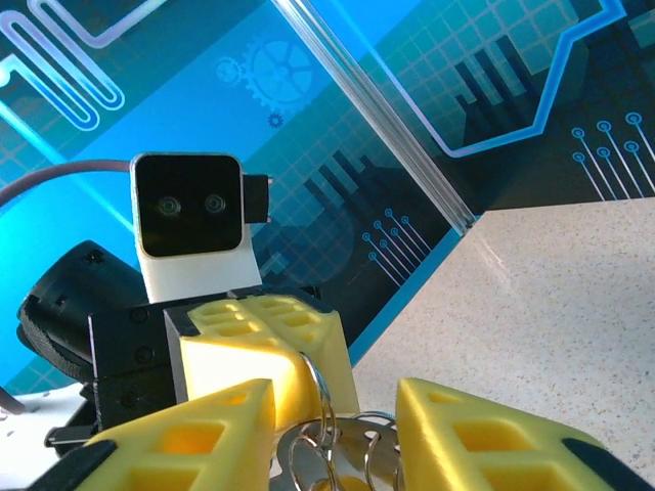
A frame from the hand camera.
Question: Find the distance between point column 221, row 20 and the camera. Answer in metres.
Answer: 0.729 m.

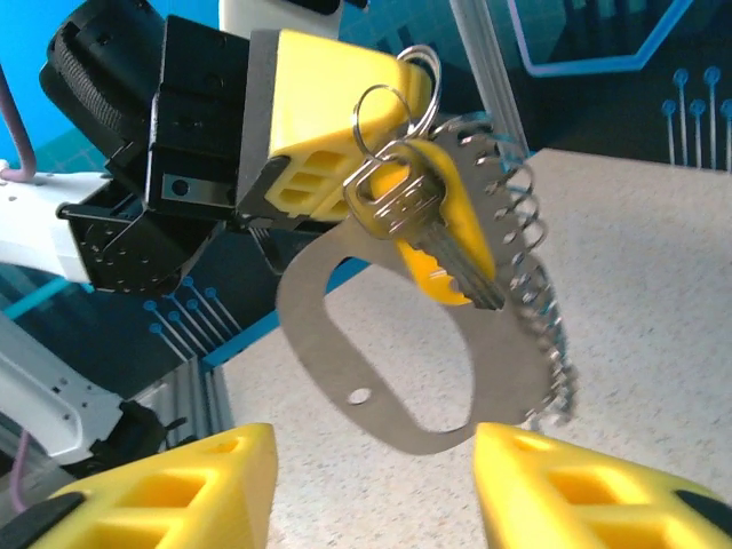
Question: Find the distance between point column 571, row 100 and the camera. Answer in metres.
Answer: 0.718 m.

